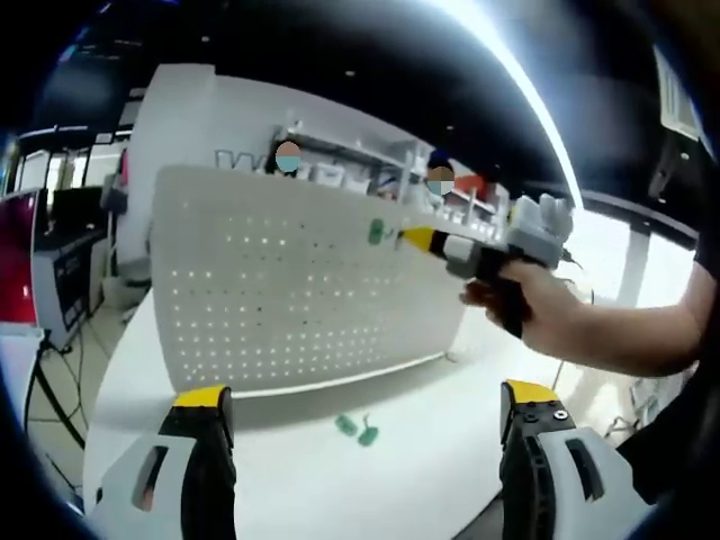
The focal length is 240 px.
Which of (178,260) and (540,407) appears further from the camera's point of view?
(178,260)

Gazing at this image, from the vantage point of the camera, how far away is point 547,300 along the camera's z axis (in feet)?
0.556

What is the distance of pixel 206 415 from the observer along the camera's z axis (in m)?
0.067

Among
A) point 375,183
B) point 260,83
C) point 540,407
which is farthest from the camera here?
point 375,183

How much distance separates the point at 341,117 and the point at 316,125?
1.183ft

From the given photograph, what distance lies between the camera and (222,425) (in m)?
0.067

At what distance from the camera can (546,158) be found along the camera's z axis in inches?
104.74

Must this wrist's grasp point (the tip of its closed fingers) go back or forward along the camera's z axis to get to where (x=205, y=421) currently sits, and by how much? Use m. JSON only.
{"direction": "back", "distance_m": 0.061}

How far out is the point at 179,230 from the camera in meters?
0.234

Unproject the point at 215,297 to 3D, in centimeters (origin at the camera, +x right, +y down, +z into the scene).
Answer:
(-20.7, 3.1, 28.7)

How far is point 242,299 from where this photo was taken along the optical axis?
1.018ft

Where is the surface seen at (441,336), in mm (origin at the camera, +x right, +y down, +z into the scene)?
(214, 169, 620)

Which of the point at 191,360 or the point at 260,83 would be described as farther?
the point at 260,83

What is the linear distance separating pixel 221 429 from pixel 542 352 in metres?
0.253

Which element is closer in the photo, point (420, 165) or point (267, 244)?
point (267, 244)

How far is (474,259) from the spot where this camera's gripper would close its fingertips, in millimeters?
157

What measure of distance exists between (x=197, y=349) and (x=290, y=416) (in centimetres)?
19.0

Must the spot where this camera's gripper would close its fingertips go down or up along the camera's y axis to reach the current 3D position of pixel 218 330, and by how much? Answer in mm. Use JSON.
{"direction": "down", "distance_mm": 31}

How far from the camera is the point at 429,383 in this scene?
0.515 metres

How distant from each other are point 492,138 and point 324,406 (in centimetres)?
381.0

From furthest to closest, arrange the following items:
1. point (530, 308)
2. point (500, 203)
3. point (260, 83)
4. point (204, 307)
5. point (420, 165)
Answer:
1. point (500, 203)
2. point (420, 165)
3. point (260, 83)
4. point (204, 307)
5. point (530, 308)

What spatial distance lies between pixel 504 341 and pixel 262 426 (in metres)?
0.881

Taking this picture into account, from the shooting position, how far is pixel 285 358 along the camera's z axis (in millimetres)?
378

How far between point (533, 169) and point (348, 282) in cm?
454.8

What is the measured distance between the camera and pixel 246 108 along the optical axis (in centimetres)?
195.3

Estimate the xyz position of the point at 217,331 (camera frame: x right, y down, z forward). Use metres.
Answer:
(-0.216, 0.083, 0.301)

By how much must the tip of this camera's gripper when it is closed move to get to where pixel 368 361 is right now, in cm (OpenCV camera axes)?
(1.2, 13.4, 36.5)
